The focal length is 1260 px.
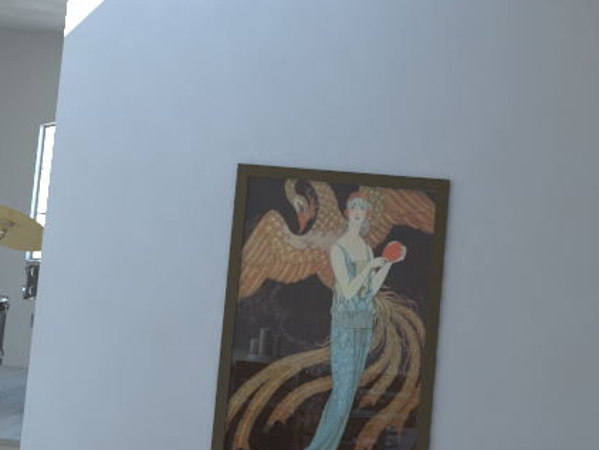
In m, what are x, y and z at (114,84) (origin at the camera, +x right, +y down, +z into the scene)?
(-0.65, -0.50, 4.48)

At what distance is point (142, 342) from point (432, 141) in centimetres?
121

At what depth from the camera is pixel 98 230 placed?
14.7 feet

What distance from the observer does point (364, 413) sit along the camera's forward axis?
430 centimetres

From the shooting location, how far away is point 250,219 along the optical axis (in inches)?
172

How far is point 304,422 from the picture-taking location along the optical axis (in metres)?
4.33

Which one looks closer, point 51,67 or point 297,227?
point 297,227

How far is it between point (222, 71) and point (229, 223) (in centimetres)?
53

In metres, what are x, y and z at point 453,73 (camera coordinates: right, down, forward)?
(0.53, -0.52, 4.27)

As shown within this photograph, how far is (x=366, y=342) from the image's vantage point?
14.1ft

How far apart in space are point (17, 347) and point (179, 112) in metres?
7.30

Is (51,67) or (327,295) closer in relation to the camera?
(327,295)

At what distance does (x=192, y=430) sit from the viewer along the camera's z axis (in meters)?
4.40

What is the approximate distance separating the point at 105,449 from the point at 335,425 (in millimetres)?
800

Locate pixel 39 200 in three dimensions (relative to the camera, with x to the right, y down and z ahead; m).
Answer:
(-2.30, -0.22, 11.41)

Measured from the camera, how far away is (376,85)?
4313 mm

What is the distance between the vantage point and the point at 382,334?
169 inches

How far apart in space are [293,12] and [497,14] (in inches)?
28.1

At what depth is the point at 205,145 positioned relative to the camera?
174 inches

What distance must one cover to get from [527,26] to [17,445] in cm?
469
